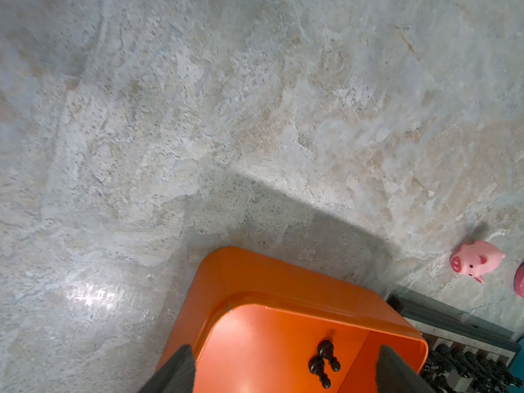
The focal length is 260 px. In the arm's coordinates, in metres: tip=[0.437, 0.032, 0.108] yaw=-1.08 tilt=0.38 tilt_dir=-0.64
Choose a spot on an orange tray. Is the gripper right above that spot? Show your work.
Orange tray: at (245, 334)
Spot straight below the gripper: (248, 277)
Offset right in the picture ~ 0.004 m
Offset up in the picture ~ -0.073 m
Picture right, in the arm's axes = (cos(yaw), sin(yaw)) = (cos(-1.08), sin(-1.08)) = (0.471, -0.882)
Picture up, in the arm's axes = (-sin(yaw), cos(yaw)) = (0.882, 0.471)
Move = offset right * picture right + offset up * picture up = 0.004 * (0.471, -0.882) + (-0.073) * (0.882, 0.471) = (-0.063, -0.038) m
Target = tip + move = (0.437, 0.032) + (-0.063, -0.038) = (0.374, -0.006) m
Distance to move = sqrt((-0.063)**2 + (-0.038)**2) = 0.074 m
Lined up (within 0.02 m)? 0.074 >= 0.02, so no
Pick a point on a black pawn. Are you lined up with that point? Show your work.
Black pawn: at (316, 364)
Spot straight below the gripper: (248, 277)
Offset right in the picture ~ 0.066 m
Offset up in the picture ~ -0.120 m
Picture right, in the arm's axes = (cos(yaw), sin(yaw)) = (cos(-1.08), sin(-1.08)) = (0.471, -0.882)
Picture up, in the arm's axes = (-sin(yaw), cos(yaw)) = (0.882, 0.471)
Move = offset right * picture right + offset up * picture up = 0.066 * (0.471, -0.882) + (-0.120) * (0.882, 0.471) = (-0.075, -0.115) m
Target = tip + move = (0.437, 0.032) + (-0.075, -0.115) = (0.362, -0.083) m
Distance to move = sqrt((-0.075)**2 + (-0.115)**2) = 0.137 m
Lined up (within 0.02 m)? 0.137 >= 0.02, so no
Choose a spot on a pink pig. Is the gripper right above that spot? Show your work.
Pink pig: at (476, 258)
Spot straight below the gripper: (248, 277)
Offset right in the picture ~ 0.237 m
Offset up in the picture ~ -0.046 m (as if seen from straight overhead; perspective puts the point's pixel above the landing spot)
Picture right, in the arm's axes = (cos(yaw), sin(yaw)) = (cos(-1.08), sin(-1.08)) = (0.471, -0.882)
Picture up, in the arm's axes = (-sin(yaw), cos(yaw)) = (0.882, 0.471)
Move = offset right * picture right + offset up * picture up = 0.237 * (0.471, -0.882) + (-0.046) * (0.882, 0.471) = (0.071, -0.231) m
Target = tip + move = (0.437, 0.032) + (0.071, -0.231) = (0.508, -0.199) m
Distance to move = sqrt(0.071**2 + (-0.231)**2) = 0.242 m
Lined up (within 0.02 m)? 0.242 >= 0.02, so no
